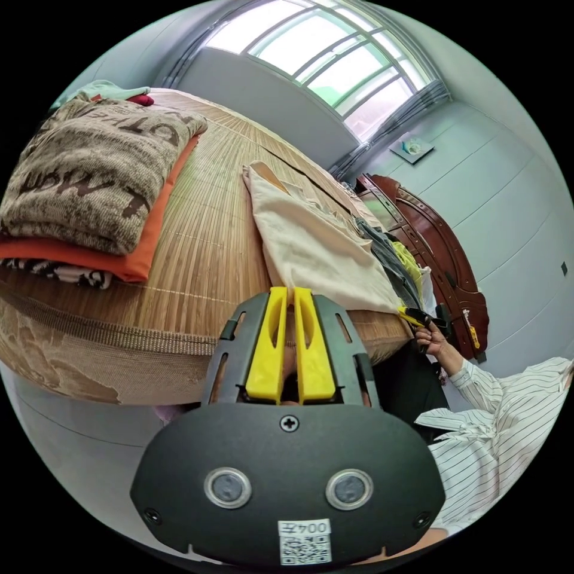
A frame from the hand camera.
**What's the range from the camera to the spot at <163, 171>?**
0.11 meters

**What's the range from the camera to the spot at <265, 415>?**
0.05 meters

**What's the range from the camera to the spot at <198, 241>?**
0.17 meters

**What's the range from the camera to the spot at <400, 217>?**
1.46 meters

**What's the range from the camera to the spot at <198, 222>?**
0.18 meters

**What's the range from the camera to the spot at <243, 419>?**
0.05 meters

